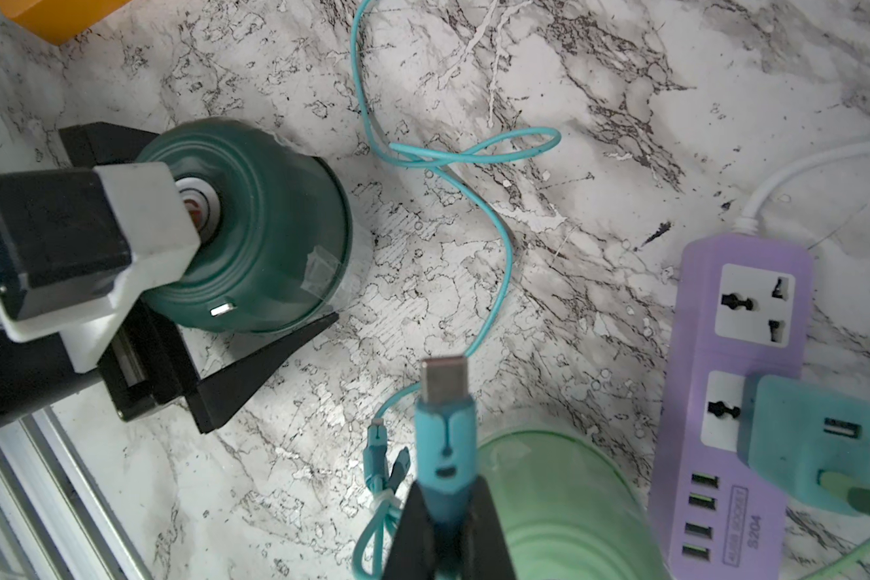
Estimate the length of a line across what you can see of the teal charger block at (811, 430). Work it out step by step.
Real span ≈ 4.1 cm
Edge pixels: (793, 498), (823, 388)
Span in the image = √((823 - 793)² + (498 - 388)²) = 114 px
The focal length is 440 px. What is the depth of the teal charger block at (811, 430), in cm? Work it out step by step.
Distance from the camera = focal length × real span / span in the image = 440 × 4.1 / 114 = 15.8 cm
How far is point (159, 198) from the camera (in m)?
0.132
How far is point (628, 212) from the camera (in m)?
0.260
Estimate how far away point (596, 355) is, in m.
0.253
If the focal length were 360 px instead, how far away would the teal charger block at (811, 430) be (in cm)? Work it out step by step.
Distance from the camera = focal length × real span / span in the image = 360 × 4.1 / 114 = 12.9 cm
